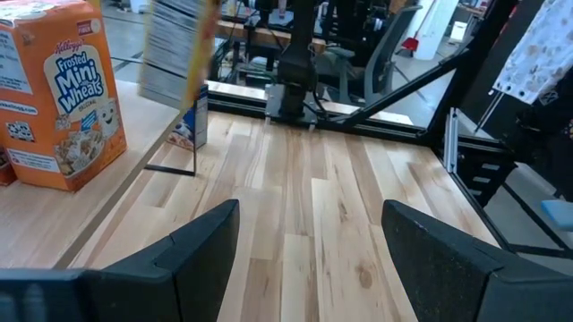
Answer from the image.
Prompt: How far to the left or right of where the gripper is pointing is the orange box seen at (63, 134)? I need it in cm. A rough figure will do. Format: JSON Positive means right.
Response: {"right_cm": -17}

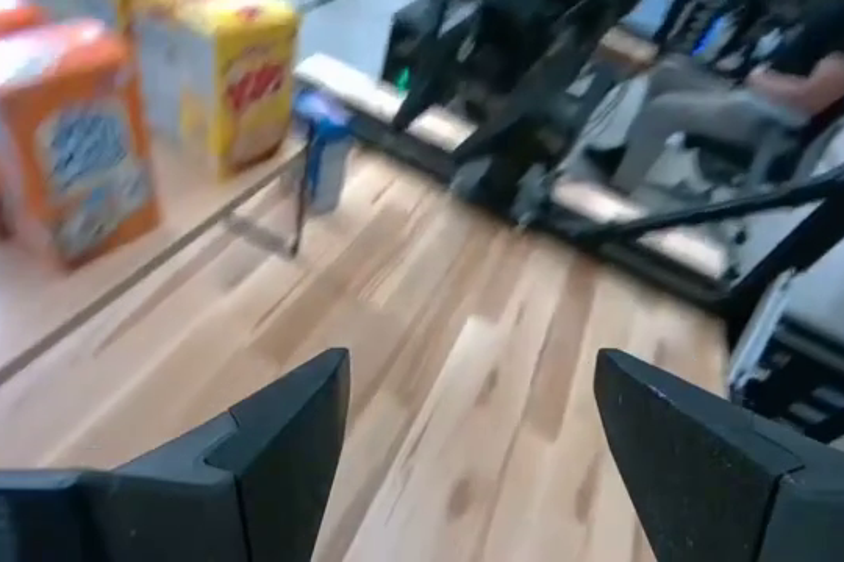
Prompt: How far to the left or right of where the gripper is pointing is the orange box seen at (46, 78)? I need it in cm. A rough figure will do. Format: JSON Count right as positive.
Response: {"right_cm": -19}

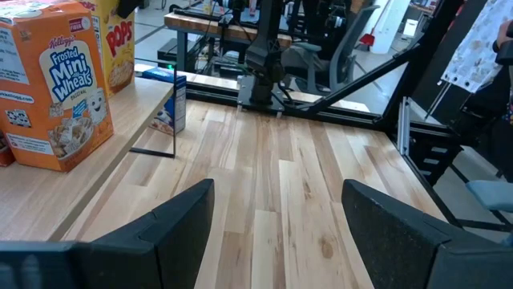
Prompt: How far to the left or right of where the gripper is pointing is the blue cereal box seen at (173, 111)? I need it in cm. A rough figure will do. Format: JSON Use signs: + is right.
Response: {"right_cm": -18}

